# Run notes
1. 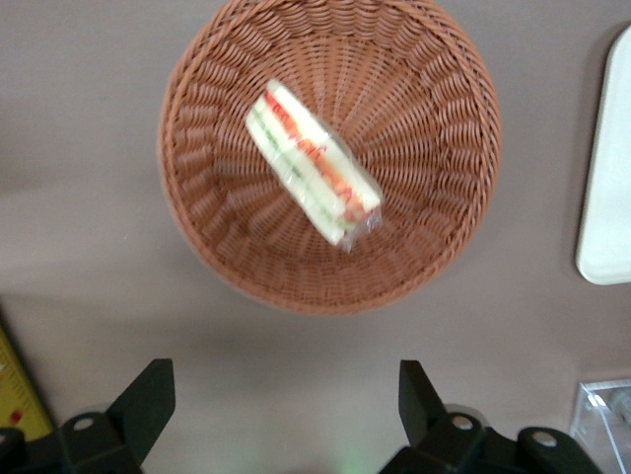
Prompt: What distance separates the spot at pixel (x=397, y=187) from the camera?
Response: 37.9 centimeters

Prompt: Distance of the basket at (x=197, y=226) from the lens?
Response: 35.5 centimeters

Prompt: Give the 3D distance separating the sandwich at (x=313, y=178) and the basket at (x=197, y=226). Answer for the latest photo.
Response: 13.3 centimeters

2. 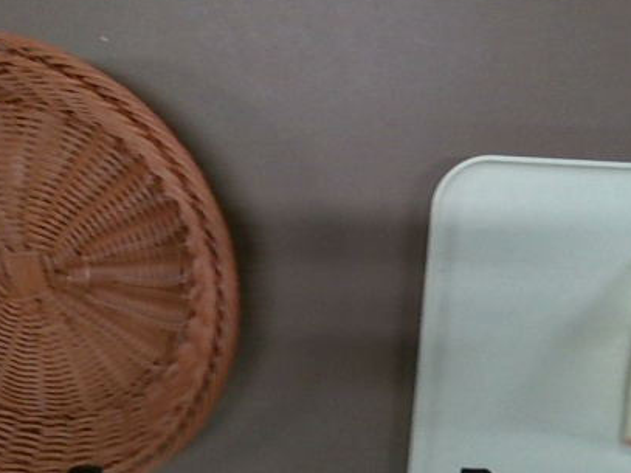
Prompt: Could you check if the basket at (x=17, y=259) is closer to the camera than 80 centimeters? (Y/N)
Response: Y

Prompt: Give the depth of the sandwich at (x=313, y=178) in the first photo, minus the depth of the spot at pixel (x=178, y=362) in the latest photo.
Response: -11.9 centimeters

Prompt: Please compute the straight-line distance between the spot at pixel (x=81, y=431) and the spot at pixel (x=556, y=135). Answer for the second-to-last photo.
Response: 43.3 centimeters

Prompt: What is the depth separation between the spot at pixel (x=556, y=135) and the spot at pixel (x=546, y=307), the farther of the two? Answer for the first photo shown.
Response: 7.7 centimeters

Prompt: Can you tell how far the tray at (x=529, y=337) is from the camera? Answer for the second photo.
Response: 39.8 centimeters

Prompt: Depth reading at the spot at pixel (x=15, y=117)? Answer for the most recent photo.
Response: 38.8 centimeters

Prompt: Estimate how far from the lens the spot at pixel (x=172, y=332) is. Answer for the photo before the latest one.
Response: 45.7 centimeters

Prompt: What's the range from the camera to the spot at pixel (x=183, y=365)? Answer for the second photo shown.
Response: 40.0 centimeters

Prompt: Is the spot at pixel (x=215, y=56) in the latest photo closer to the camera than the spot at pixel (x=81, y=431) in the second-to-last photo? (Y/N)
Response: N

